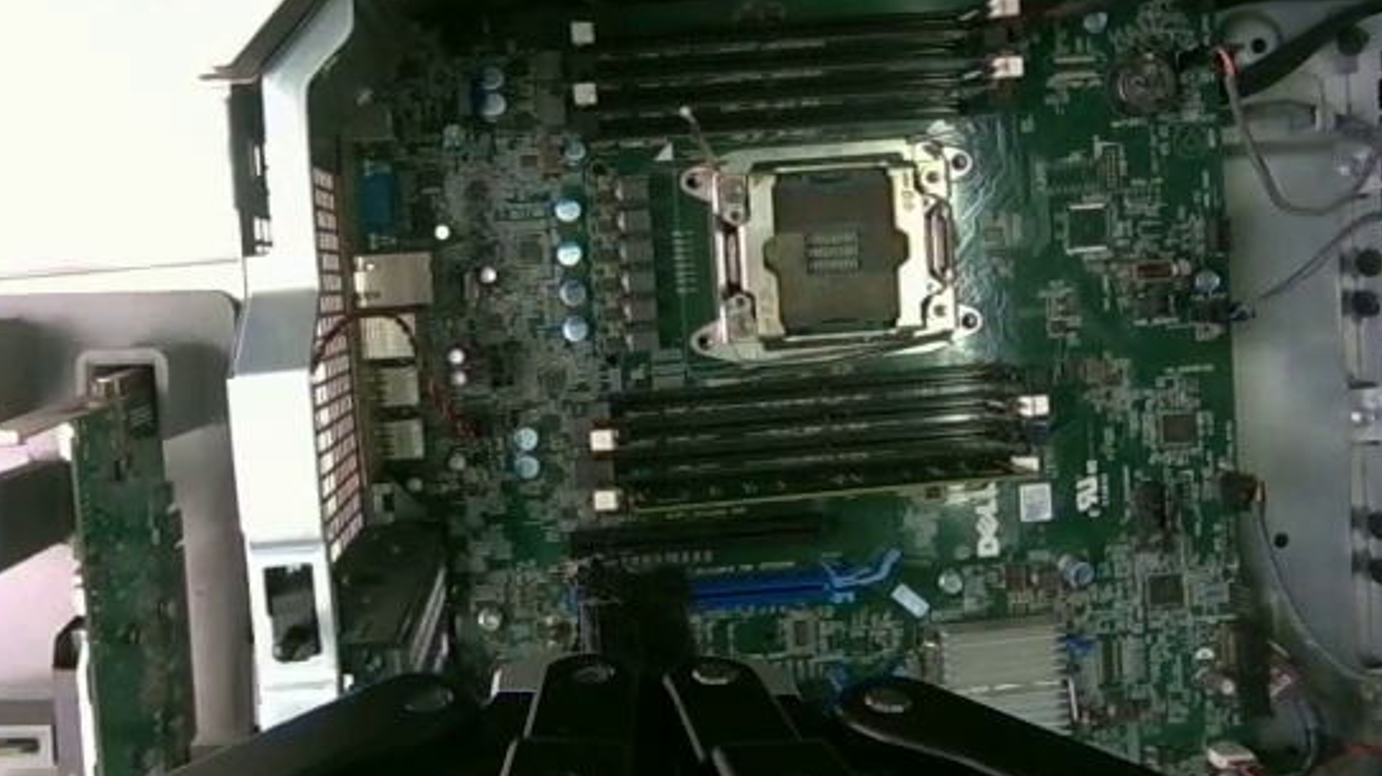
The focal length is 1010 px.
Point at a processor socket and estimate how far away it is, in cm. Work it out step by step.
Position in the image: (836, 235)
Edges: (715, 258), (951, 243)
Size in the image = √((951 - 715)² + (258 - 243)²) = 236 px
Actual size ≈ 8.3 cm
Distance = focal length × actual size / size in the image = 1010 × 8.3 / 236 = 35.5 cm
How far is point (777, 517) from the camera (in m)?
0.352
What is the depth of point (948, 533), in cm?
35.5
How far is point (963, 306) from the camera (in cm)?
35.1
